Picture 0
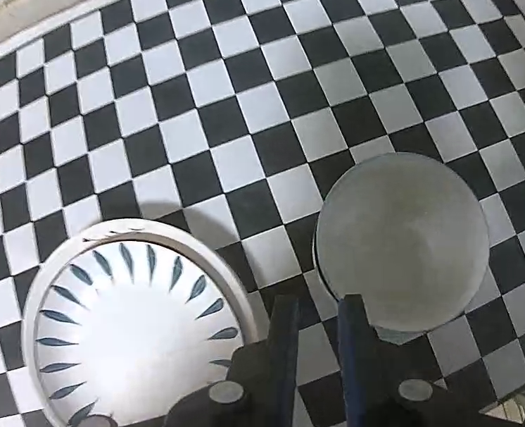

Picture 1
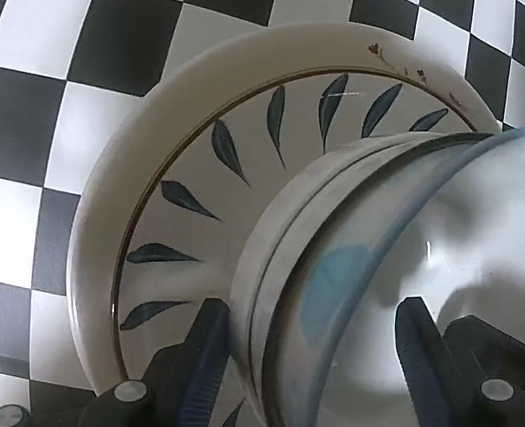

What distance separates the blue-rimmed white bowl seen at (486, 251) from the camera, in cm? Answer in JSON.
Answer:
{"estimate_cm": 13.5}
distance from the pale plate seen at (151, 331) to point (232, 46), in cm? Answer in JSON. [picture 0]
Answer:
{"estimate_cm": 28.6}
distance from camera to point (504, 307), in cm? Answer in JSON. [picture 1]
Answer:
{"estimate_cm": 13.6}
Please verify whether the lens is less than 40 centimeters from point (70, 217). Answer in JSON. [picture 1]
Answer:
{"estimate": true}
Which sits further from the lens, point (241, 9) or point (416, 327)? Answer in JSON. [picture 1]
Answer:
{"estimate": "point (241, 9)"}
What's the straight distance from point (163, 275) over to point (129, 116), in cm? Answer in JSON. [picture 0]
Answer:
{"estimate_cm": 16.8}
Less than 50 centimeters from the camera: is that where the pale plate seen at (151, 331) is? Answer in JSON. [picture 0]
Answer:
{"estimate": true}
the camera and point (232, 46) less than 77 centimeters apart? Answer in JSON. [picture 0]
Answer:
{"estimate": true}
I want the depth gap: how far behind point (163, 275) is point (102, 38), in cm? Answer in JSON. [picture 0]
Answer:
{"estimate_cm": 9.2}
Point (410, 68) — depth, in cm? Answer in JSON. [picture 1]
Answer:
{"estimate_cm": 15.7}
